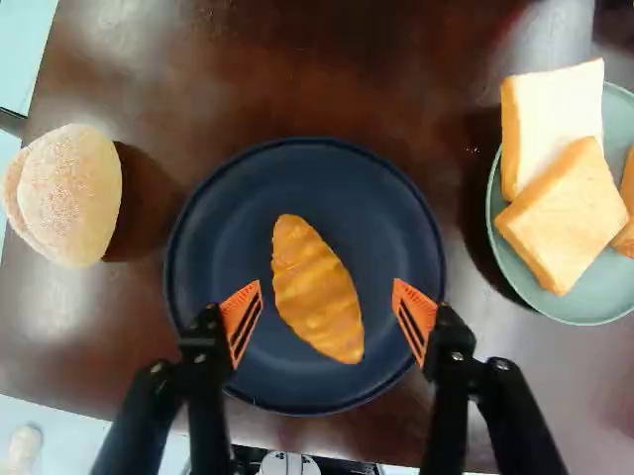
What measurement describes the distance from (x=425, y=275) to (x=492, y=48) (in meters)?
0.243

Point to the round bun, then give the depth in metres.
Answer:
(71, 195), 0.164 metres

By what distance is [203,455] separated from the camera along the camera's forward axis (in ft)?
0.257

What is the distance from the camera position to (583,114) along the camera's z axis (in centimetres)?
21.0

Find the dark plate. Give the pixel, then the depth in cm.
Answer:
[391,223], 22.9 cm

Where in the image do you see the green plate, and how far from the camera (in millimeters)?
[565, 315], 246 millimeters

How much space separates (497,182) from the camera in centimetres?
23.1

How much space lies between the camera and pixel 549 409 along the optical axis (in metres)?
0.267

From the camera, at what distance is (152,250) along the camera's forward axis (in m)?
0.217

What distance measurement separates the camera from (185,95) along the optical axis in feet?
0.696

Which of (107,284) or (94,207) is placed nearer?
(94,207)

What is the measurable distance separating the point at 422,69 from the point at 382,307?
23.8 centimetres

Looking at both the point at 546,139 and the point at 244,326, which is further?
the point at 546,139

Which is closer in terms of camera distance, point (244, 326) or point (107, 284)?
point (244, 326)

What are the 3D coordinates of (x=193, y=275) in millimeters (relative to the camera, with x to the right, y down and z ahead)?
(-121, 26, 213)

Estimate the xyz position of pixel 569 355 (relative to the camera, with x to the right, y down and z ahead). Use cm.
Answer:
(28.1, 12.7, 26.5)

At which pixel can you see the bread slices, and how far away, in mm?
[570, 213], 216 mm

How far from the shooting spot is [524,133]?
0.204m

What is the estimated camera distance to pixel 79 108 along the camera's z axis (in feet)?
0.670

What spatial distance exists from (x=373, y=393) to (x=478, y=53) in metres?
0.357

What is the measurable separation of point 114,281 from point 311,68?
0.272m
